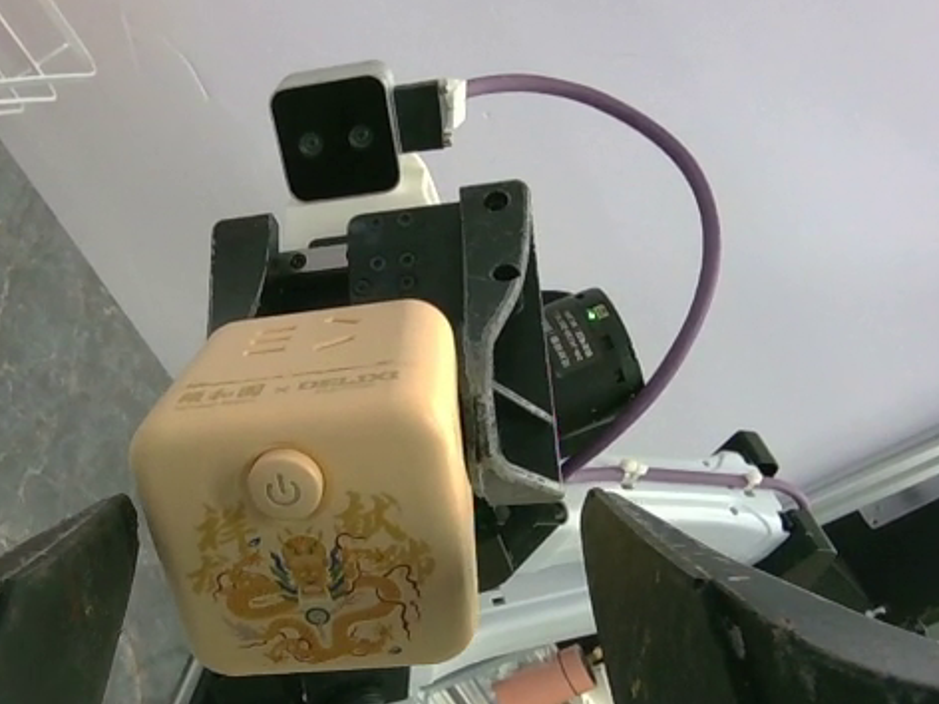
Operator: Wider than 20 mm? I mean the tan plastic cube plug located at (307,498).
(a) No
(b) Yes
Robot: (b) Yes
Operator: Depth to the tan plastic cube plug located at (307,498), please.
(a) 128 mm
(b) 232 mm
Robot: (a) 128 mm
